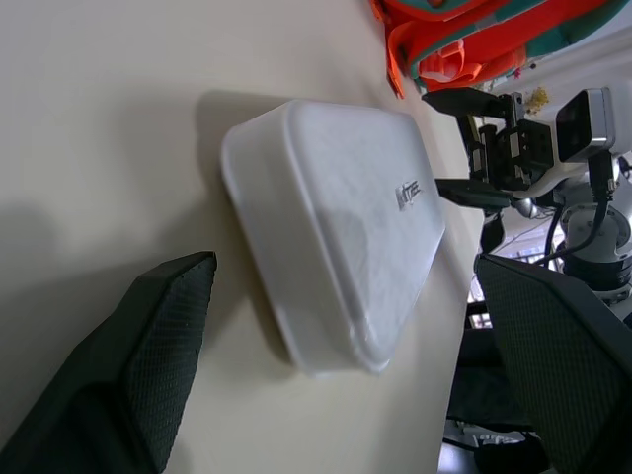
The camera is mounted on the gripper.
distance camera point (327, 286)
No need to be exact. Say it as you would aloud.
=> ten centimetres
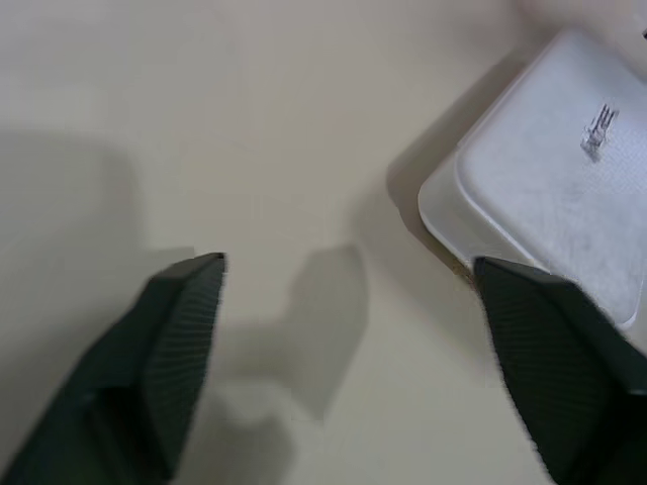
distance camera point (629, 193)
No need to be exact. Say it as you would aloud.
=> fifteen centimetres
